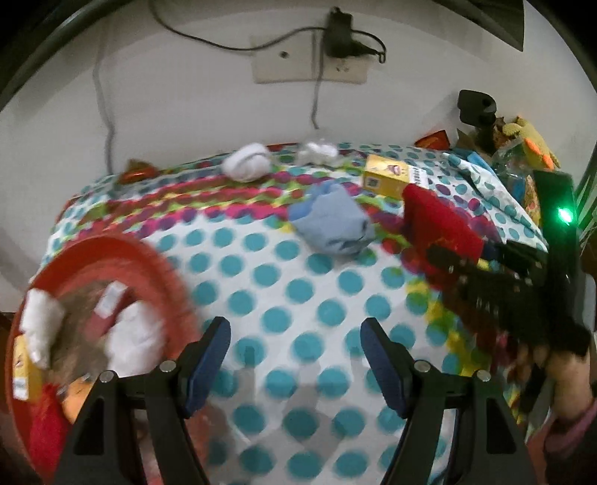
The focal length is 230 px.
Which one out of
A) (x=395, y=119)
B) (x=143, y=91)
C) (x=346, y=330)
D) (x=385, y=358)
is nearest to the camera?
(x=385, y=358)

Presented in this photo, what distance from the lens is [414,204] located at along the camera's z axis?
188mm

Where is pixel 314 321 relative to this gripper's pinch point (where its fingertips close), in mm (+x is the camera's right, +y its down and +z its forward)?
(16, 16, 44)

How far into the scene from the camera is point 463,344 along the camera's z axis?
0.15 metres

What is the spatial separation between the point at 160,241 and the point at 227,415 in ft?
0.63

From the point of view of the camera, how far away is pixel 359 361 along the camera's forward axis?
154mm

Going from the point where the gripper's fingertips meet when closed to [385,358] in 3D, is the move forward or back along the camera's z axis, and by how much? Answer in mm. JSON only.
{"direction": "back", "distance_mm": 53}

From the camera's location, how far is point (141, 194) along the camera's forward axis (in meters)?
0.28

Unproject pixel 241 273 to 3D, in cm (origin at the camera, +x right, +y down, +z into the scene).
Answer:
(-4.8, 1.5, 20.2)

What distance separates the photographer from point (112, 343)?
0.403ft

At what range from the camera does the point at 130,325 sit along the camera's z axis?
0.440 feet

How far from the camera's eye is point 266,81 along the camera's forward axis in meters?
0.25

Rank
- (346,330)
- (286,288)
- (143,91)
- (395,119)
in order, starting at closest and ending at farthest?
1. (346,330)
2. (286,288)
3. (143,91)
4. (395,119)

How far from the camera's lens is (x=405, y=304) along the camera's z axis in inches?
7.08

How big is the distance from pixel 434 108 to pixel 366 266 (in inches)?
14.25

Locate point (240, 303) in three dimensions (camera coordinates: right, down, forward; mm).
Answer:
(-45, 38, 185)

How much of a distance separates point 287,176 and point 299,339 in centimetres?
21.0

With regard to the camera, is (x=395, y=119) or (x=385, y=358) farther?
(x=395, y=119)

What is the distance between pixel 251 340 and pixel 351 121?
0.35m

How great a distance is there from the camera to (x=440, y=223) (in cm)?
17.5

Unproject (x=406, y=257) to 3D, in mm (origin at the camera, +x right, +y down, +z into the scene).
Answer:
(112, 1, 210)

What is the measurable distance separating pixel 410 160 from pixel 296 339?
13.53 inches

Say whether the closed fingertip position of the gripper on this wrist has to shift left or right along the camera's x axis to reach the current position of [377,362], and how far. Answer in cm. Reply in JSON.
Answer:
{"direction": "right", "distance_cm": 3.5}

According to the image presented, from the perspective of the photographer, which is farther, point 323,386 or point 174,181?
point 174,181

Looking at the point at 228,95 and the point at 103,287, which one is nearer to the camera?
the point at 103,287

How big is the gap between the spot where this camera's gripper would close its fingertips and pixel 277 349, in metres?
0.05

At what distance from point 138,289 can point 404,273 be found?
10.25 inches
